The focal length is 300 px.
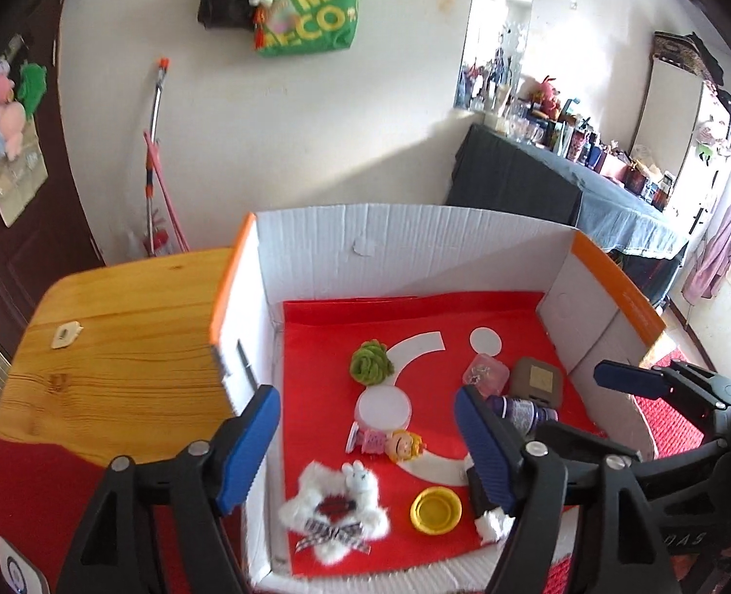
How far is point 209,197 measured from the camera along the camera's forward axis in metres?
1.243

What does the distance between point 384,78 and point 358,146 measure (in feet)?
1.149

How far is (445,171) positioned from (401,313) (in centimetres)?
134.7

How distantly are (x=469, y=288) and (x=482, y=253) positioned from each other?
0.125ft

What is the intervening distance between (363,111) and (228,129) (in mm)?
596

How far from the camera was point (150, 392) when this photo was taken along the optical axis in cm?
19.9

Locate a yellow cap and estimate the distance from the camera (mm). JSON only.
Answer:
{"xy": [436, 510], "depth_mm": 148}

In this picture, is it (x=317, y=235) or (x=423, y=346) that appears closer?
(x=317, y=235)

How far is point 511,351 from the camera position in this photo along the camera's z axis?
0.835 ft

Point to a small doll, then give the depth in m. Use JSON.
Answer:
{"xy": [395, 443], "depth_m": 0.176}

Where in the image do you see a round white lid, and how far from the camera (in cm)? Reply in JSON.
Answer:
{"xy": [383, 407], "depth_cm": 19.9}

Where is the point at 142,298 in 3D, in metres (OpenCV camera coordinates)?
(-0.259, -0.001, 0.276)

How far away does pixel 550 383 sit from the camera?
0.208m

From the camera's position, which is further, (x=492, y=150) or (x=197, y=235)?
(x=197, y=235)

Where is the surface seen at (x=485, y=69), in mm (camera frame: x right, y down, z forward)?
(560, -1080, 1015)

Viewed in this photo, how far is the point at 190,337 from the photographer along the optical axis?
247 mm

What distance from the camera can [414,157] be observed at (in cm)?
131.7

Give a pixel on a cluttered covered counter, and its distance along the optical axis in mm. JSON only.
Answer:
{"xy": [585, 183], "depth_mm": 733}

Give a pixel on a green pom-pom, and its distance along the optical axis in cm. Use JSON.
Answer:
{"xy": [370, 363], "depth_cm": 21.3}

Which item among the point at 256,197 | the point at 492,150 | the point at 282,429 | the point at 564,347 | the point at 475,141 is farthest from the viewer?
the point at 256,197

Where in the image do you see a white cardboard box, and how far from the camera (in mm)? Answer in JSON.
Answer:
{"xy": [415, 237], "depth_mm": 231}

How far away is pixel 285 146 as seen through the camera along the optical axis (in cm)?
117.6

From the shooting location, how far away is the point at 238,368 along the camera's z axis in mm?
133
